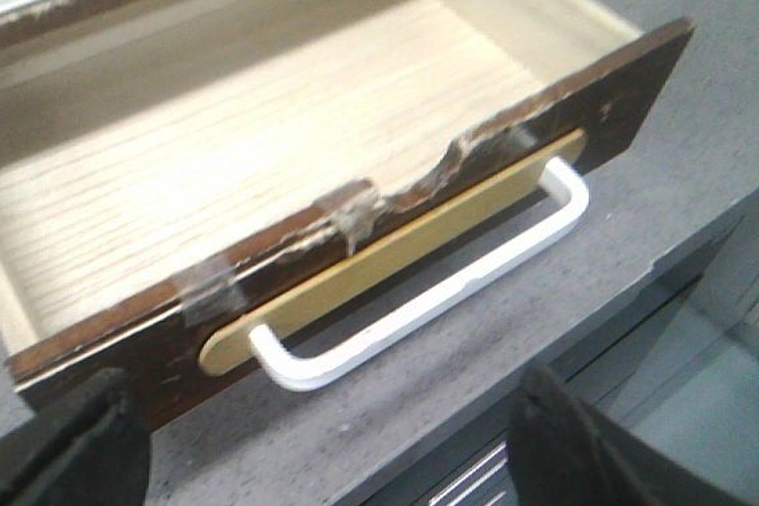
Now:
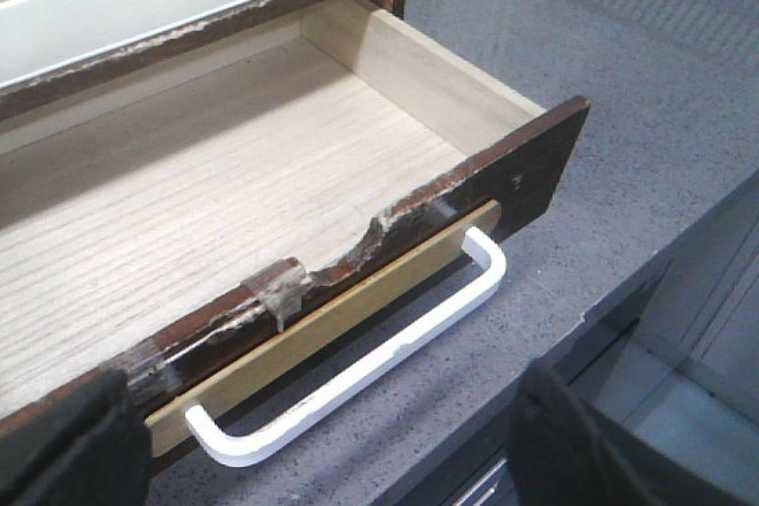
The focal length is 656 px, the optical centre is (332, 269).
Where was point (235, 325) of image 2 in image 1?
[305, 246]
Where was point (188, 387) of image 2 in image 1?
[254, 306]
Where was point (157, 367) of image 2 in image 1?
[228, 282]
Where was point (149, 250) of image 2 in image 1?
[213, 169]
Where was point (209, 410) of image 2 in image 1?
[275, 330]
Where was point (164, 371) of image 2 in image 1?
[233, 287]
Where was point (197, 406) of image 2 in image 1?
[263, 325]
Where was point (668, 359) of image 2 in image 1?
[720, 321]
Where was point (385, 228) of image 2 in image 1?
[465, 153]
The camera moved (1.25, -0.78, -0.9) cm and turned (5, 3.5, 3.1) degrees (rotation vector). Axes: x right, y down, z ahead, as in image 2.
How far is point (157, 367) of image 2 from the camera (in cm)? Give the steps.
In image 1: (228, 282)
Lens distortion: small
Without the rotation = (228, 282) rotated by (-5, -3.5, -3.1) degrees = (188, 347)
Parallax in x = 188 − 157 = 31 px
Pixels from centre = 188 − 332 = -144 px
Depth = (focal length × move right − pixels from centre × move ahead) / parallax = (656 × 1.25 − (-144) × (-0.9)) / 31 = (820 − 129.6) / 31 = 690.4 / 31 = 22.3 cm
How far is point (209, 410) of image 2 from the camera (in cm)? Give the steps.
In image 1: (275, 330)
Lens distortion: small
Without the rotation = (275, 330) rotated by (-5, -3.5, -3.1) degrees = (238, 393)
Parallax in x = 238 − 209 = 29 px
Pixels from centre = 238 − 332 = -94 px
Depth = (focal length × move right − pixels from centre × move ahead) / parallax = (656 × 1.25 − (-94) × (-0.9)) / 29 = (820 − 84.6) / 29 = 735.4 / 29 = 25.4 cm
